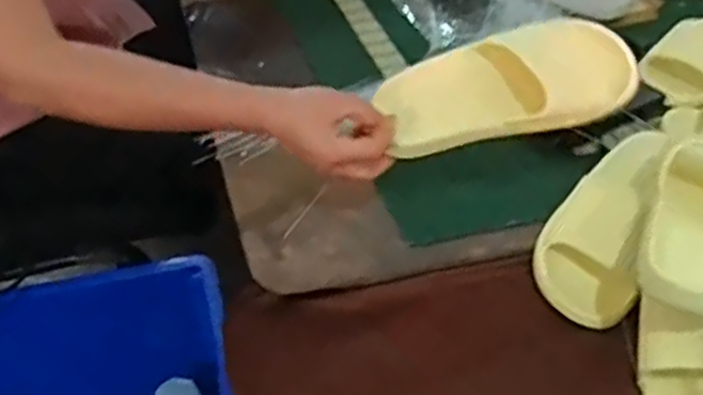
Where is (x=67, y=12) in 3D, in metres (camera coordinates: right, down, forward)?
(-0.333, -0.217, 0.885)

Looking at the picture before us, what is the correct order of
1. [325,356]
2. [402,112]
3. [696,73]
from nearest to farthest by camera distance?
[325,356] < [402,112] < [696,73]

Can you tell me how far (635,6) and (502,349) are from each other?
0.718 metres

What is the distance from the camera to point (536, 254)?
76.1cm

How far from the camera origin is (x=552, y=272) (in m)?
0.742

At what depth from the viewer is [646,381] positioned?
0.659 m

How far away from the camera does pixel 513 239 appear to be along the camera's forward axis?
803 millimetres

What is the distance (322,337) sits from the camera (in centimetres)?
67.0

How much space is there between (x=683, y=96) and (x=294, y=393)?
632 millimetres

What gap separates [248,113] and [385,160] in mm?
140

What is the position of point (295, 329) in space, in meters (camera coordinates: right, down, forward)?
(-0.051, 0.118, 0.674)

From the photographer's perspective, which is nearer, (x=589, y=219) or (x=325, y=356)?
(x=325, y=356)

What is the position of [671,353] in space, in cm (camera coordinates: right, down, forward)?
(26.3, 13.0, 63.8)

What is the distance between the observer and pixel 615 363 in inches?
27.27

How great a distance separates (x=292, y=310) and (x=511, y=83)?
11.30 inches

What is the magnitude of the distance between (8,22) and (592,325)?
0.656m

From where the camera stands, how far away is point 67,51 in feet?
2.863

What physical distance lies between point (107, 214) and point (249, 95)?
0.390 meters

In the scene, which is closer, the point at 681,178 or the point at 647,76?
the point at 681,178

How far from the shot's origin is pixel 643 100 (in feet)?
3.191

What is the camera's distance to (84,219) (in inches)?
39.80

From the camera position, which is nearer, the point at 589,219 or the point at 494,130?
the point at 494,130

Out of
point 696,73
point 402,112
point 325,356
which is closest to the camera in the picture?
point 325,356
